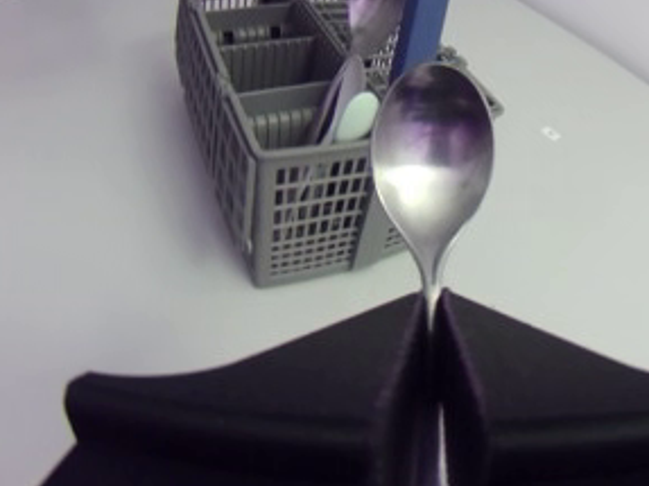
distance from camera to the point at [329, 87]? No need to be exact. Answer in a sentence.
The point at [329, 87] lies at roughly 288 millimetres from the camera.
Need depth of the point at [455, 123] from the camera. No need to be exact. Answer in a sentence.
In camera coordinates, the point at [455, 123] has a depth of 105 millimetres.
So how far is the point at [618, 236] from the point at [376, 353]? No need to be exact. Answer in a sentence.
The distance of the point at [618, 236] from the point at [376, 353] is about 406 millimetres.
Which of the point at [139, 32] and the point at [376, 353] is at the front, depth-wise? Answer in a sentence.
Between the point at [376, 353] and the point at [139, 32], the nearer to the camera turns out to be the point at [376, 353].
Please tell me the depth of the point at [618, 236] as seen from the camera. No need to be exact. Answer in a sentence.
The depth at the point at [618, 236] is 391 millimetres.
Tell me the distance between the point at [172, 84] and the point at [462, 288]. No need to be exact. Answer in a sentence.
The point at [172, 84] and the point at [462, 288] are 309 millimetres apart.
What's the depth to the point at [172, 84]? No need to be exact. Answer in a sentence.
The point at [172, 84] appears at a camera distance of 444 millimetres.
